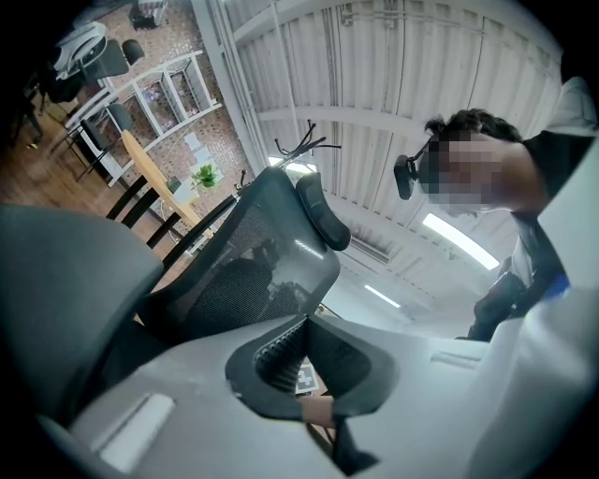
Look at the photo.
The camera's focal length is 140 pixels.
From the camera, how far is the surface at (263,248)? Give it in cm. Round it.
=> 36 cm
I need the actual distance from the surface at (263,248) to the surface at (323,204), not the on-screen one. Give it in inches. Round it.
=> 12 in
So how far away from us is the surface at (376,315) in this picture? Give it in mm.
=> 3634 mm
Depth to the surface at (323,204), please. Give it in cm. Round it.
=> 54 cm
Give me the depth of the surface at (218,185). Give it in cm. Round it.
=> 261 cm
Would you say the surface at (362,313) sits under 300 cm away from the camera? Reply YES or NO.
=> NO
